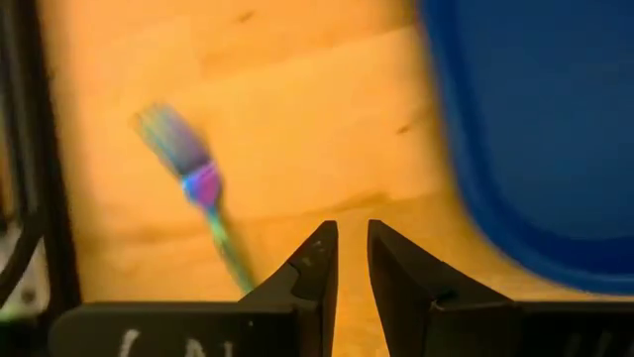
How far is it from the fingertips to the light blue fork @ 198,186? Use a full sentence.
The separation between the fingertips and the light blue fork @ 198,186 measures 4.7 inches.
